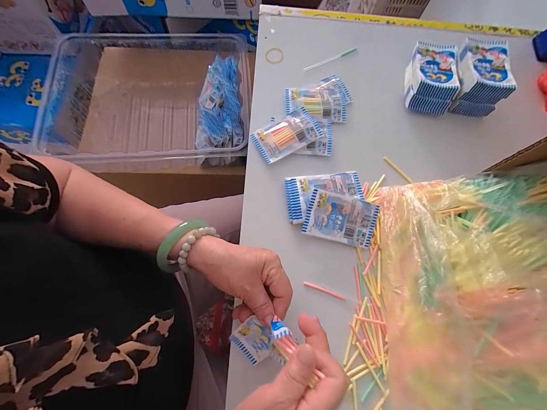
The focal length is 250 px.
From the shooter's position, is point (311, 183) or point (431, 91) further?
point (431, 91)

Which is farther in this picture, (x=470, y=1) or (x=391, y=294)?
(x=470, y=1)

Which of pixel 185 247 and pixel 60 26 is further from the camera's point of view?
pixel 60 26

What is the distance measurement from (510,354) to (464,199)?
192 mm

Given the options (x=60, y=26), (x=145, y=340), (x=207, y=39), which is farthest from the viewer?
(x=60, y=26)

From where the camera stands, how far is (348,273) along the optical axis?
36.4cm

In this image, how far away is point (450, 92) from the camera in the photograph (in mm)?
424

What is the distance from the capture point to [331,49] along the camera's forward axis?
48.3cm

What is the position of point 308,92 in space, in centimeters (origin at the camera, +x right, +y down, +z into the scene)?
(6.2, -20.0, 44.5)

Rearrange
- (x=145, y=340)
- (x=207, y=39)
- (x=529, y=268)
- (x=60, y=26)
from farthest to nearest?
1. (x=60, y=26)
2. (x=207, y=39)
3. (x=529, y=268)
4. (x=145, y=340)

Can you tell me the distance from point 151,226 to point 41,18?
0.82m

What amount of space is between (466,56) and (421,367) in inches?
19.11

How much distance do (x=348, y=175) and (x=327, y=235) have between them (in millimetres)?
100

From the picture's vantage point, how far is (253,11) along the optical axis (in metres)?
0.72

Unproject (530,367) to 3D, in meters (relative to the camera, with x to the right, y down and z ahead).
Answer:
(0.286, 0.181, 0.279)

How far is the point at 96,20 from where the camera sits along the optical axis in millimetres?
833

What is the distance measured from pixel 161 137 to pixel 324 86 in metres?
0.49

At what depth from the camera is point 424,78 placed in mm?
421

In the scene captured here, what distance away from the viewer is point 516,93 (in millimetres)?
478

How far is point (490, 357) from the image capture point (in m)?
0.29

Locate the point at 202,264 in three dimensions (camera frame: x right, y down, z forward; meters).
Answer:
(-0.079, 0.066, 0.279)

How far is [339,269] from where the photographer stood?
1.196 ft

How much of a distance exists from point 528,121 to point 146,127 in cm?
86.1
